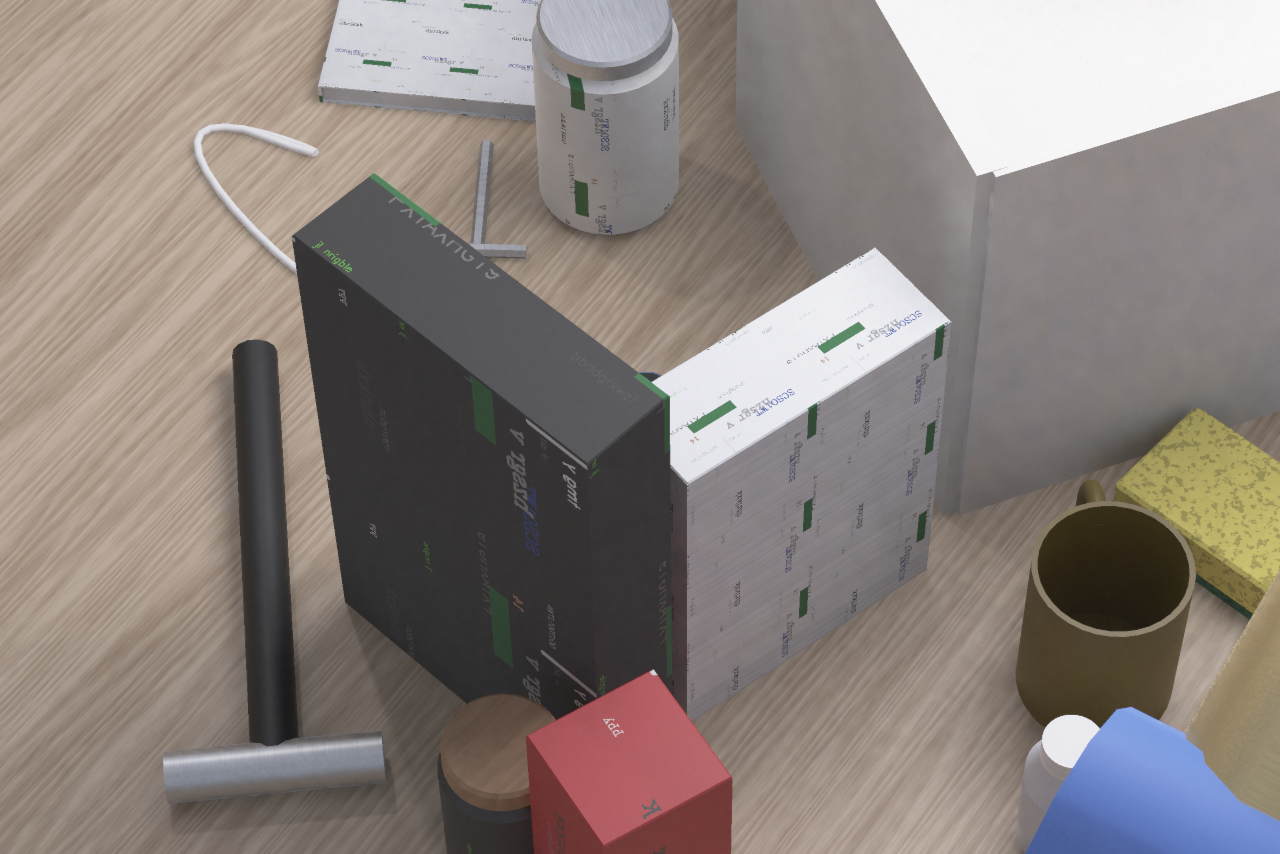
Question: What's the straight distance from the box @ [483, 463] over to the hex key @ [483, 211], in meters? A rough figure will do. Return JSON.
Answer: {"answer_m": 0.4}

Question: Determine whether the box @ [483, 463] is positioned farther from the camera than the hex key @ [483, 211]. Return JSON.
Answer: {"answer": false}

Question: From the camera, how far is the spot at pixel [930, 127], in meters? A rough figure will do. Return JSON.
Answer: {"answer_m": 1.7}

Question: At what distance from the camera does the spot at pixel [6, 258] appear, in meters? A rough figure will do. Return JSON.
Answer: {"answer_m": 2.0}

